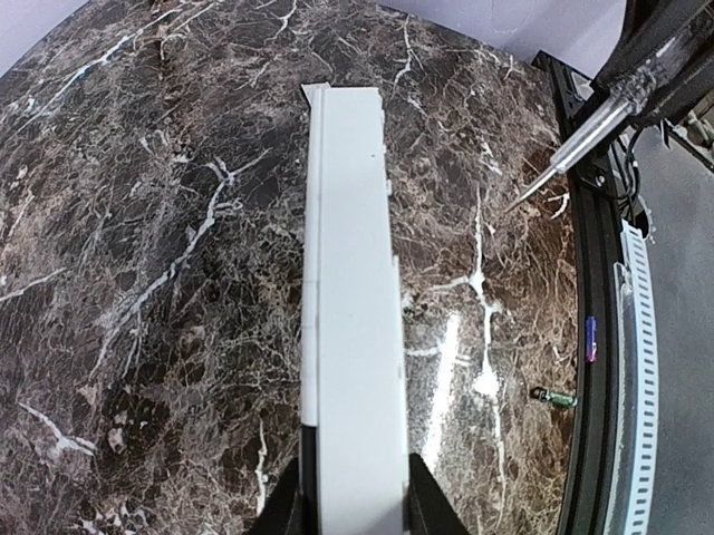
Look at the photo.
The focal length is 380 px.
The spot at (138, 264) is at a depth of 25.0cm.
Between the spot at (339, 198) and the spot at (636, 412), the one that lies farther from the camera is the spot at (636, 412).
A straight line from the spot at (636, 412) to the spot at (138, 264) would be 45.2cm long.
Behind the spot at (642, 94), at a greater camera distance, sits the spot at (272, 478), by 12.8cm.
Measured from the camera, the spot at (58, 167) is 26.7cm away.
